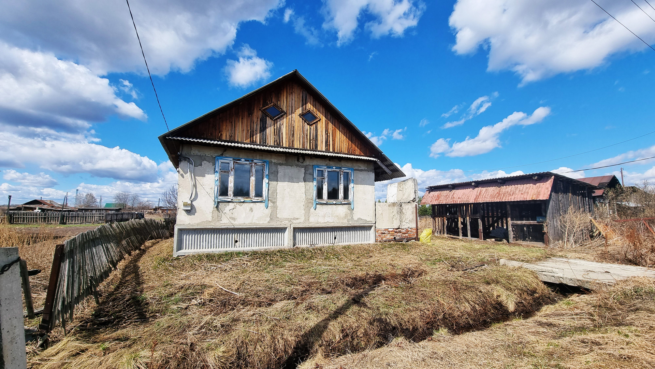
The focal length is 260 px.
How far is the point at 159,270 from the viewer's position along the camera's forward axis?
22.9 feet

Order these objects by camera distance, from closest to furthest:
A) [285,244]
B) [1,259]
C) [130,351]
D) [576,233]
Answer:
1. [1,259]
2. [130,351]
3. [285,244]
4. [576,233]

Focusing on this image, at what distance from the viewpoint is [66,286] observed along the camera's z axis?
388 cm

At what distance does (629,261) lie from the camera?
340 inches

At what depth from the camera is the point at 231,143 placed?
872cm

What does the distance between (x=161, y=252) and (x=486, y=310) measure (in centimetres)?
979

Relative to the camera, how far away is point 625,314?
495 centimetres

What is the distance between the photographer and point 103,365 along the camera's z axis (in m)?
3.10

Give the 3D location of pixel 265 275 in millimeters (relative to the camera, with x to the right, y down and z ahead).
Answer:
(-1578, 2317, 6711)

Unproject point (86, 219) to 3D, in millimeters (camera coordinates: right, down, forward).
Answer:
(-23018, 3318, 25250)

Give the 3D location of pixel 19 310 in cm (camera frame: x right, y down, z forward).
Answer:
(-289, 118, 248)

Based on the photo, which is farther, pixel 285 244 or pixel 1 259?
pixel 285 244

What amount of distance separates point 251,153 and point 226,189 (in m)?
1.52

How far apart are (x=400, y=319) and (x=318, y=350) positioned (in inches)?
65.1

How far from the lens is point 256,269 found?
7305mm

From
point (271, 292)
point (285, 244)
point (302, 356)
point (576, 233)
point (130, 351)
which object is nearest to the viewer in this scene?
point (130, 351)

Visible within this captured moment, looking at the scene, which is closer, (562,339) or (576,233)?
(562,339)

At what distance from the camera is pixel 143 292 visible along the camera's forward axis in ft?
18.0

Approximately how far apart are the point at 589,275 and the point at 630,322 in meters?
3.08

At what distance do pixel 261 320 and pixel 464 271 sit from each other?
235 inches

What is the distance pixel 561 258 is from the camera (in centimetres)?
985

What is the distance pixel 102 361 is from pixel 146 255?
701cm

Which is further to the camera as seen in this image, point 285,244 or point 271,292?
point 285,244
